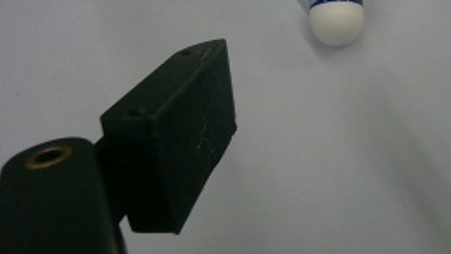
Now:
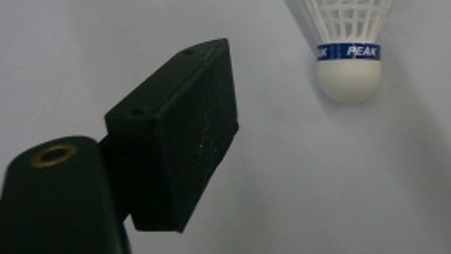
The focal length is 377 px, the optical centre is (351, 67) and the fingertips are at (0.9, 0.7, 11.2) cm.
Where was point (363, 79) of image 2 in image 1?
[349, 19]
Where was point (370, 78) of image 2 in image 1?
[355, 19]
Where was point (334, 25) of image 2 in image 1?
out of view
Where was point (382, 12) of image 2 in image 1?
out of view
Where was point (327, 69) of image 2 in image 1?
[317, 13]
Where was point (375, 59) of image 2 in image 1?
[358, 3]
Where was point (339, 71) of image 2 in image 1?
[327, 13]
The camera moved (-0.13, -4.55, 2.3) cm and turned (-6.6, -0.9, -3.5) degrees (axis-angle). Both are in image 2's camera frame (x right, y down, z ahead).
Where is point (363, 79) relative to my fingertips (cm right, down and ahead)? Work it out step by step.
Same point in image 1: (349, 19)
Lens distortion: small
Corrected for the turn = (349, 19) rotated by (6.6, 0.9, 3.5) degrees = (359, -26)
Shift in y = -26 - 79 = -105 px
Pixels from centre = -26 - 67 = -93 px
Depth = (focal length * move down - pixels from centre * move ahead) / shift = (377 * (-4.55) - (-93) * 2.3) / (-105) = (-1715.35 - (-213.9)) / (-105) = -1501.45 / (-105) = 14.3 cm
Right of the camera = (x - centre x) * depth / focal length = (363 - 351) * 14.3 / 377 = 0.5 cm
Down from the camera = (y - centre y) * depth / focal length = (79 - 67) * 14.3 / 377 = 0.5 cm
Offset = (right, down, depth) - fingertips = (0.5, 0.5, 14.3) - (0.9, 0.7, 11.2) = (-0.4, -0.2, 3.1) cm
Between the fingers? no
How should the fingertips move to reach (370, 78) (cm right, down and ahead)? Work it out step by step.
Same point in image 1: (355, 19)
Lens distortion: small
Corrected for the turn = (355, 19) rotated by (6.6, 0.9, 3.5) degrees = (365, -25)
Shift in y = -25 - 78 = -103 px
Pixels from centre = -25 - 67 = -92 px
Depth = (focal length * move down - pixels from centre * move ahead) / shift = (377 * (-4.55) - (-92) * 2.3) / (-103) = (-1715.35 - (-211.6)) / (-103) = -1503.75 / (-103) = 14.6 cm
Right of the camera = (x - centre x) * depth / focal length = (370 - 351) * 14.6 / 377 = 0.7 cm
Down from the camera = (y - centre y) * depth / focal length = (78 - 67) * 14.6 / 377 = 0.4 cm
Offset = (right, down, depth) - fingertips = (0.7, 0.4, 14.6) - (0.9, 0.7, 11.2) = (-0.2, -0.3, 3.4) cm
Between the fingers? no
